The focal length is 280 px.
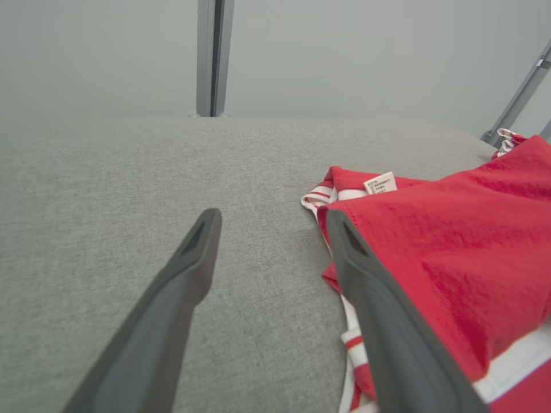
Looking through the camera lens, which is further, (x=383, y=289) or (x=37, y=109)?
(x=37, y=109)

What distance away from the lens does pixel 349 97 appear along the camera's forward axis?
741mm

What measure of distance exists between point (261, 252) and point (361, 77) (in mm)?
686

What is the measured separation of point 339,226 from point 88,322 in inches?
4.93

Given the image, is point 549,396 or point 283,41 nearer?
point 549,396

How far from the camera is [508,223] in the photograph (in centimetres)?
16.8

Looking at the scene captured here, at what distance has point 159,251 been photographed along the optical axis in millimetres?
168

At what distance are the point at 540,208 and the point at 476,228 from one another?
0.170 ft

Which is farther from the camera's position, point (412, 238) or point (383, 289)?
point (412, 238)

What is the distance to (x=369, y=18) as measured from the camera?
0.616 metres

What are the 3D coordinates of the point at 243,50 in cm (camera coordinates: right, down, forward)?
(-6.7, -33.0, 58.1)

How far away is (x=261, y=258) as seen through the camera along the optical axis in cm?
17.7

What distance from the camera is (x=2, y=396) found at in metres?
0.106

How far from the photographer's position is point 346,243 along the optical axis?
86 millimetres

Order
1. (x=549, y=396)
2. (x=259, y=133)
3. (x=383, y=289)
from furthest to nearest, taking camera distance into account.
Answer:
(x=259, y=133)
(x=549, y=396)
(x=383, y=289)

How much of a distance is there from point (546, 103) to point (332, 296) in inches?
49.61

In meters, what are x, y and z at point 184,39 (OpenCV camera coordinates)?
(-0.175, -0.322, 0.528)

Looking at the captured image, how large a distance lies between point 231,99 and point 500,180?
57.0cm

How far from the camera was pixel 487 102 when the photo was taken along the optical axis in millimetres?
919

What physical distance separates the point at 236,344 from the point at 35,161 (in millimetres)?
212

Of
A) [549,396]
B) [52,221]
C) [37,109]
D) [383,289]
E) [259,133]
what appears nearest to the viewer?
[383,289]

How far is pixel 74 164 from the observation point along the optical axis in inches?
8.65

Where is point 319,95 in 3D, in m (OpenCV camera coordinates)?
(0.114, -0.286, 0.708)
